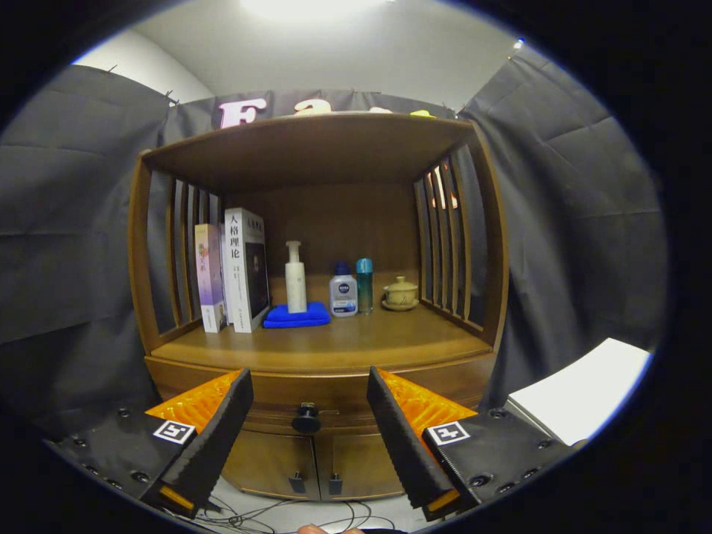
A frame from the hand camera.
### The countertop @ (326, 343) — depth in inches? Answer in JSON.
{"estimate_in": 14.6}

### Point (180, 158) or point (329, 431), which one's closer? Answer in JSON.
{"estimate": "point (329, 431)"}

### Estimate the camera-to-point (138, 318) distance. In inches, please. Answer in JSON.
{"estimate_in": 9.8}

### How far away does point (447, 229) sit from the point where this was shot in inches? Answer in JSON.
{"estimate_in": 19.0}

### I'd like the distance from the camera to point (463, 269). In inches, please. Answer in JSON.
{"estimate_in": 15.9}

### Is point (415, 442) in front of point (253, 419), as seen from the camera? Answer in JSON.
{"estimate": true}

